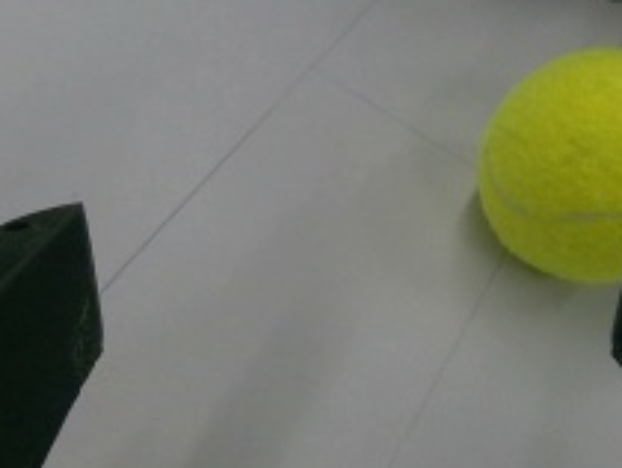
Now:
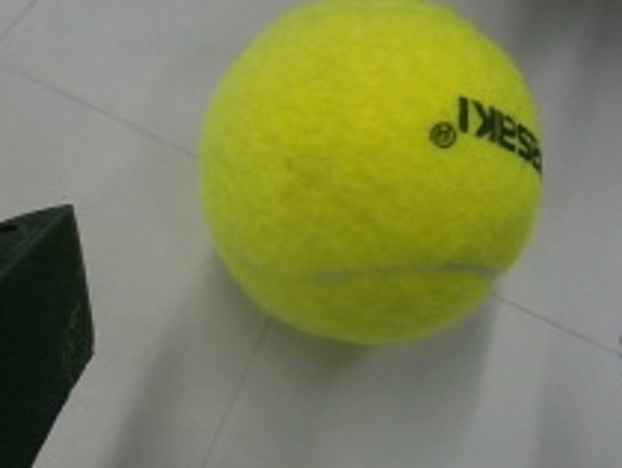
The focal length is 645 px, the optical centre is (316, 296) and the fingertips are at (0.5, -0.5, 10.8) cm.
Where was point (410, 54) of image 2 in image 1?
out of view
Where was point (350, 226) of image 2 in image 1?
[608, 183]
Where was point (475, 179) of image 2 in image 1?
out of view
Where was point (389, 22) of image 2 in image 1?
out of view
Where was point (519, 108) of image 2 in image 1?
out of view
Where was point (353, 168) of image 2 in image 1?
[616, 147]
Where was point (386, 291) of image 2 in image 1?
[619, 231]
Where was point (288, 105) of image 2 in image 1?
[576, 106]
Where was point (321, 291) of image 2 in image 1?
[573, 228]
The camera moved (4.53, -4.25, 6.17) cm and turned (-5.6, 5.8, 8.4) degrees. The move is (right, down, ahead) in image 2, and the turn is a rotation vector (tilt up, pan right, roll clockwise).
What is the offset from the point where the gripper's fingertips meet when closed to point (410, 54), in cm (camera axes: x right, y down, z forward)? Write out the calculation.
In image 1: out of view, so can't triangulate
Estimated depth ≈ 10.2 cm
Right of the camera = (x - centre x) × depth / focal length = (410 - 316) × 10.2 / 645 = 1.5 cm
Down from the camera = (y - centre y) × depth / focal length = (54 - 296) × 10.2 / 645 = -3.8 cm
Offset = (right, down, depth) - fingertips = (1.5, -3.8, 10.2) - (0.5, -0.5, 10.8) = (1.0, -3.3, -0.6) cm
If I closed now, would that point be between the fingertips? no
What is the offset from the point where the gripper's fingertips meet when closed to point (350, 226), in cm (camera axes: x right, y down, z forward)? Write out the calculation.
In image 1: (608, 183)
Lens distortion: small
Without the rotation = (608, 183) rotated by (5.6, -5.8, -8.4) degrees = (515, 86)
Disparity in x = 515 - 350 = 165 px
Pixels from centre = 515 - 316 = 199 px
Depth = (focal length × move right - pixels from centre × move ahead) / disparity = (645 × 4.53 - 199 × 6.17) / 165 = (2921.85 - 1227.83) / 165 = 1694.02 / 165 = 10.3 cm
Right of the camera = (x - centre x) × depth / focal length = (350 - 316) × 10.3 / 645 = 0.5 cm
Down from the camera = (y - centre y) × depth / focal length = (226 - 296) × 10.3 / 645 = -1.1 cm
Offset = (right, down, depth) - fingertips = (0.5, -1.1, 10.3) - (0.5, -0.5, 10.8) = (0.0, -0.6, -0.5) cm
If I closed now, would that point be between the fingertips? yes
